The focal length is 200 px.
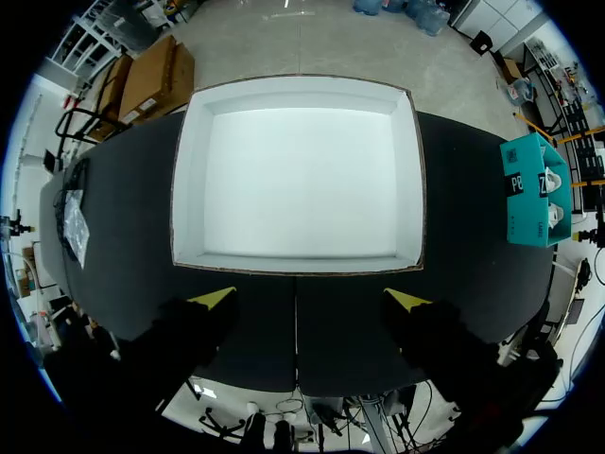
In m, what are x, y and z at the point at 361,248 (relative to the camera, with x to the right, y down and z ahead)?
(0.099, 0.047, 0.352)

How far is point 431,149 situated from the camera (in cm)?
34.8

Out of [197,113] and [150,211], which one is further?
[150,211]

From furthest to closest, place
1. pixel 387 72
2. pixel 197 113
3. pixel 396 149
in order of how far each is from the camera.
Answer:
pixel 387 72 > pixel 396 149 > pixel 197 113

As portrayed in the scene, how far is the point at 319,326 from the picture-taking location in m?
0.36

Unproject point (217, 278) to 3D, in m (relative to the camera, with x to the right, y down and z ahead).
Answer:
(-0.177, 0.111, 0.357)

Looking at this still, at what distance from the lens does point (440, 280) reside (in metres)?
0.35

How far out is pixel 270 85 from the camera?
0.884 ft

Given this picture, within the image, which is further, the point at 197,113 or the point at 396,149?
the point at 396,149

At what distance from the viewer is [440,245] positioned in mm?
352

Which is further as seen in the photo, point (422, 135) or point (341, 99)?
point (422, 135)

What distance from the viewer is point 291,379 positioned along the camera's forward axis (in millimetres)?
359

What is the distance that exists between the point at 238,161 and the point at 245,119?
90 millimetres

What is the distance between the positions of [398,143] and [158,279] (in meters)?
0.59

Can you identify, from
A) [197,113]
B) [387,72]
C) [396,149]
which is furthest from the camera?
[387,72]

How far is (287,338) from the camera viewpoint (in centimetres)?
35.7

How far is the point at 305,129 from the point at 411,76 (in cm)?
145.0

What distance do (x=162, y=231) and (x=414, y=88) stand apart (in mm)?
1676

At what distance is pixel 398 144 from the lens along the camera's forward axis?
1.066 feet

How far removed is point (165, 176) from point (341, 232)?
1.297 feet

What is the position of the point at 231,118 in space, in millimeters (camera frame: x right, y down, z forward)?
(-156, -212, 348)

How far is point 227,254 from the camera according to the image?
1.155ft

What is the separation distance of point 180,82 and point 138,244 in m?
1.23
